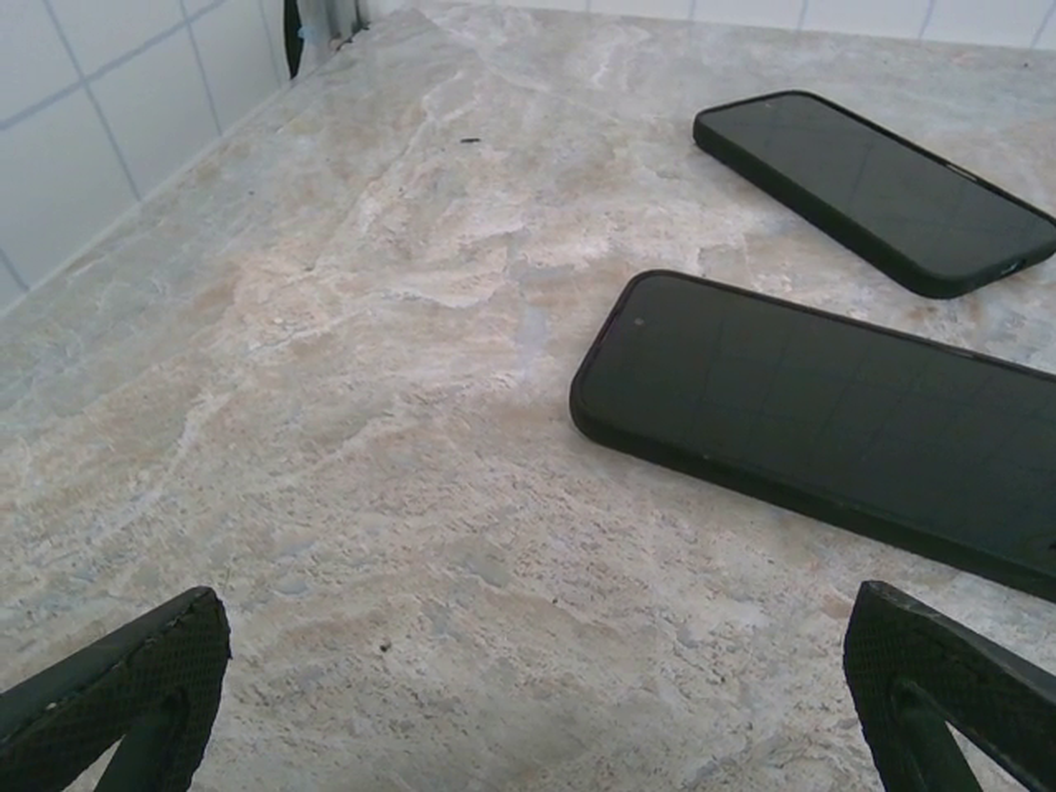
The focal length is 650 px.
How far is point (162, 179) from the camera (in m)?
0.356
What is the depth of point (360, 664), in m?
0.139
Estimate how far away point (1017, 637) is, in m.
0.143
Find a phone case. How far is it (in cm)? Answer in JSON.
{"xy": [900, 268], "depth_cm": 23.1}
